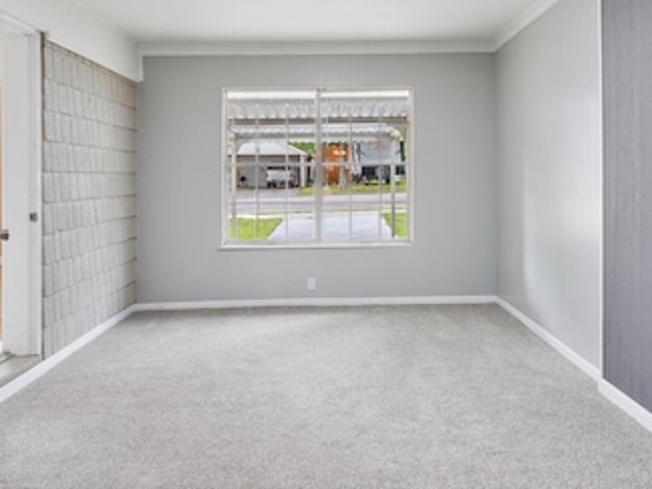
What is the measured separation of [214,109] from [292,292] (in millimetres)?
1797

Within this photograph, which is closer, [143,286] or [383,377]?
[383,377]

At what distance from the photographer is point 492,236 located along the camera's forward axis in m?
5.97

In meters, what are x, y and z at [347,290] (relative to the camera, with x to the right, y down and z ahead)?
(0.20, 0.40, 6.03)

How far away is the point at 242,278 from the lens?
600cm

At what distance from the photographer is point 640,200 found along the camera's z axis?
121 inches

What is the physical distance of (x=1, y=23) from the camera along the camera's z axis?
366 cm

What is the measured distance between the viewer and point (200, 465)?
111 inches

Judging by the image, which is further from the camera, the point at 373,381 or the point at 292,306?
the point at 292,306

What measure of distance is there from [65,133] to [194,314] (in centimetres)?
203

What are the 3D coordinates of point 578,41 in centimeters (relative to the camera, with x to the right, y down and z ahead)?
(153, -123, 381)

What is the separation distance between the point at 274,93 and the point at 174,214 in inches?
55.9

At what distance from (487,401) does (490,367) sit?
0.61m

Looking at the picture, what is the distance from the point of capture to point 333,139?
19.8ft

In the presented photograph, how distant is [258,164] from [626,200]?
3.57 meters

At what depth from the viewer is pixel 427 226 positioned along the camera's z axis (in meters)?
5.96

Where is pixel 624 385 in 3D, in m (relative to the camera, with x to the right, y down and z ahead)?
(1.50, 0.69, 3.33)

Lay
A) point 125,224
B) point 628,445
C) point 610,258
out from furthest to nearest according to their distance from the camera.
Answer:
1. point 125,224
2. point 610,258
3. point 628,445

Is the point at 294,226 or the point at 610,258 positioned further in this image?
the point at 294,226

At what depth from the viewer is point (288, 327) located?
5198mm

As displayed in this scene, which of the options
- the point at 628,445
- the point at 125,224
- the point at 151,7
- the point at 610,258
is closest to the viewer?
the point at 628,445

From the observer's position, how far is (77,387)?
12.7 ft

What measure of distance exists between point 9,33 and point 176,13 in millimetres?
1225
